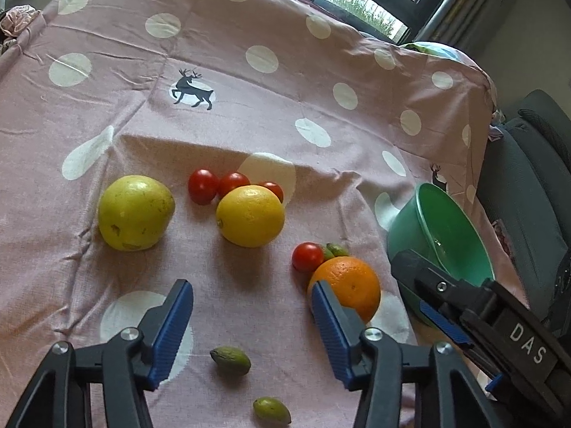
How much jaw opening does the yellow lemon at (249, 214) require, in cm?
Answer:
5.1cm
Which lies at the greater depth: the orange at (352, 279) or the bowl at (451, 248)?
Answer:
the bowl
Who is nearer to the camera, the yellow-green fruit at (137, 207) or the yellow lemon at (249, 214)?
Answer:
the yellow-green fruit
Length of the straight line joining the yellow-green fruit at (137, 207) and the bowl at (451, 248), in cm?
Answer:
41.2cm
